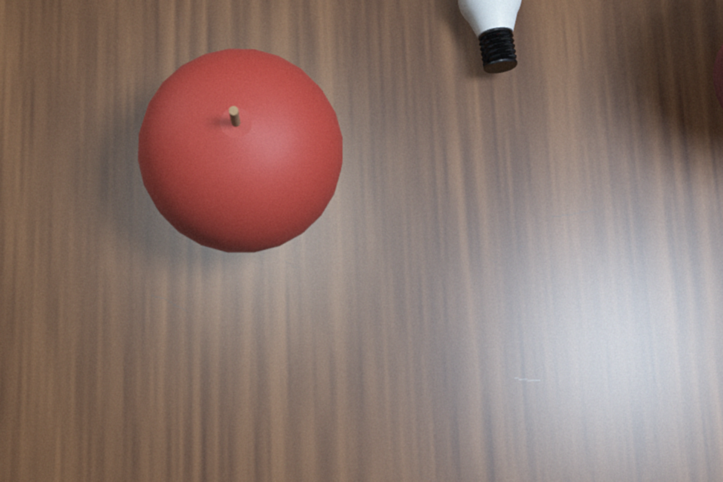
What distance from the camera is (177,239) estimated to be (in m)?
0.305

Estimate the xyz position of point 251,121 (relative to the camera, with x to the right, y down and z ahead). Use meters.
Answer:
(-0.030, -0.033, 0.255)

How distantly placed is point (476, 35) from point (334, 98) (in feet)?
0.174

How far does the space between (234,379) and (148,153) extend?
0.080 m

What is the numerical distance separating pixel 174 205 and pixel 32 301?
69 mm

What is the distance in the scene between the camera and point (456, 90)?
32.1cm

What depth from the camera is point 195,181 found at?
0.256m

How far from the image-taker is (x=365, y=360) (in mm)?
301

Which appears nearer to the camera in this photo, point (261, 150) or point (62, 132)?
point (261, 150)

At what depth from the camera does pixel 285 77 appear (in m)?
0.265

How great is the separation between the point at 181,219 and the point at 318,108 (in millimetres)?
51

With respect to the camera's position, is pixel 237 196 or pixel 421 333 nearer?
pixel 237 196

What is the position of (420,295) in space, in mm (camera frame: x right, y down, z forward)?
(20, 18, 307)

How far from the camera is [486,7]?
12.12 inches

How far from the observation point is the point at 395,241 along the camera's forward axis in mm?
310

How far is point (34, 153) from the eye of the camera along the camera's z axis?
1.006ft

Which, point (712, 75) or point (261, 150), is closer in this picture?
point (261, 150)

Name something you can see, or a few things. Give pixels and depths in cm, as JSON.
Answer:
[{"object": "bulb", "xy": [493, 31], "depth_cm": 30.9}]
